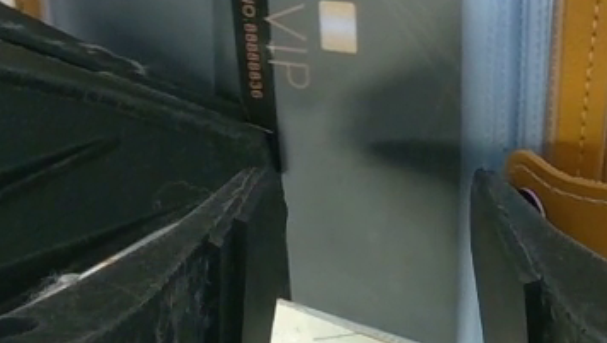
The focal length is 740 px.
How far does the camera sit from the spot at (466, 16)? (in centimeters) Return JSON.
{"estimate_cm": 13.9}
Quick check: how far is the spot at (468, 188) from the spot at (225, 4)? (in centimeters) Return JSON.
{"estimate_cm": 6.8}
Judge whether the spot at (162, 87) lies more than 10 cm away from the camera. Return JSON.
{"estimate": true}
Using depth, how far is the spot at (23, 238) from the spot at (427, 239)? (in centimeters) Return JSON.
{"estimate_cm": 8.6}
